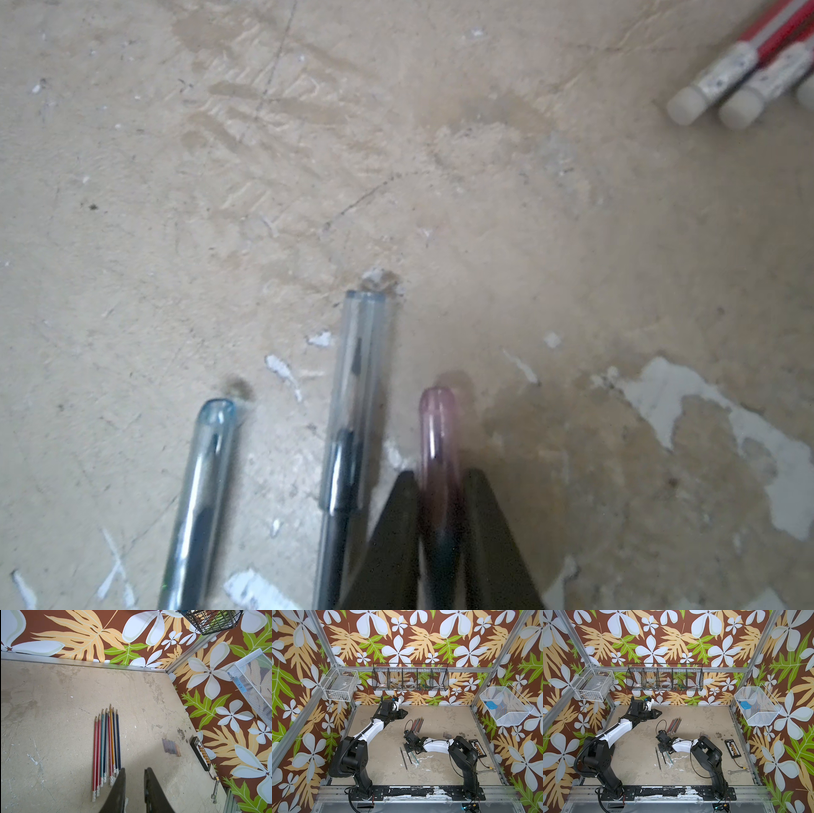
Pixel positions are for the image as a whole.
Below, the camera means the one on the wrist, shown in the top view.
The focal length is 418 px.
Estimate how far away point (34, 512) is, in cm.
11.1
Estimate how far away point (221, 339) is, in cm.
10.9
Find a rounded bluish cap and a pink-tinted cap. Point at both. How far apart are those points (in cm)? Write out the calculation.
Rounded bluish cap: at (209, 454), depth ≈ 10.1 cm
Pink-tinted cap: at (435, 422), depth ≈ 9.7 cm
Offset in the image plane ≈ 5.6 cm
Depth offset = 10.1 - 9.7 = 0.4 cm
Straight-line distance = sqrt(offset in the image plane^2 + depth offset^2) = sqrt(5.6^2 + 0.4^2) = 5.6 cm
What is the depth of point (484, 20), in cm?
10.7
